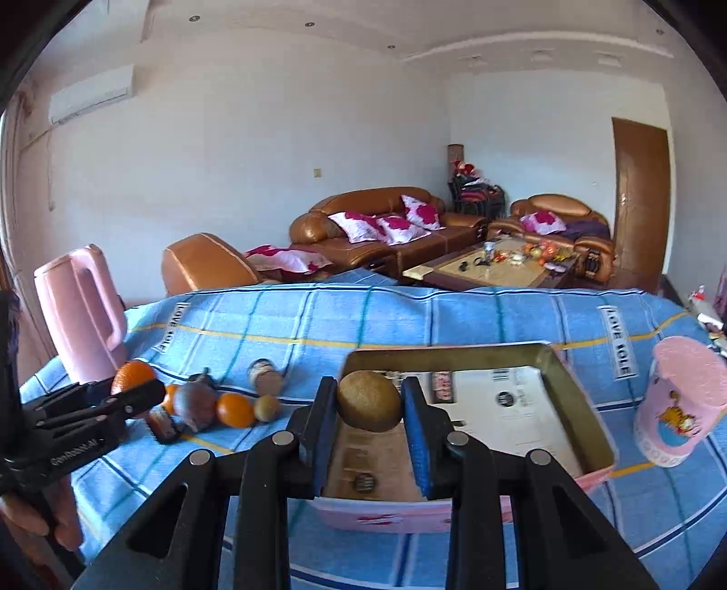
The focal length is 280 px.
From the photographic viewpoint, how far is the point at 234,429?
0.23 meters

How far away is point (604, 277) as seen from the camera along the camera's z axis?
2.05 meters

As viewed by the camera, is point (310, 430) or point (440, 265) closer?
point (310, 430)

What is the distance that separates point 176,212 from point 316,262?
51.64 inches

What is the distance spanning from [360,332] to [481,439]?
0.17 m

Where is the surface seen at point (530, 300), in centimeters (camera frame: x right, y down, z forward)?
(19.1, -1.4, 28.7)

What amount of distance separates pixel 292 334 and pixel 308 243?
211.2cm

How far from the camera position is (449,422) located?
0.09 metres

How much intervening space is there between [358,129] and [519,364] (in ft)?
10.39

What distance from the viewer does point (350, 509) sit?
0.409 feet

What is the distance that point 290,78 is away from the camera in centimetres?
191.6

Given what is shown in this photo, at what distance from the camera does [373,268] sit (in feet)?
6.53

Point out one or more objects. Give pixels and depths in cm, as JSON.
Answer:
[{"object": "brown kiwi", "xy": [368, 401], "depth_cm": 10.6}, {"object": "pink box", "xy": [586, 409], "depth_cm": 15.1}]

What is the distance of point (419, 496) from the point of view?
0.531ft

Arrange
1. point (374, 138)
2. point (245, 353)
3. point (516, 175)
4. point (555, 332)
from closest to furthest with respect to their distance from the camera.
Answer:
1. point (555, 332)
2. point (245, 353)
3. point (374, 138)
4. point (516, 175)

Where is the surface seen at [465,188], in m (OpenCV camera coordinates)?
(1.333, -1.674, 3.342)

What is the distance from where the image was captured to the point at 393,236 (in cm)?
233.7

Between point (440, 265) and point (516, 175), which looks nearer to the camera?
point (440, 265)
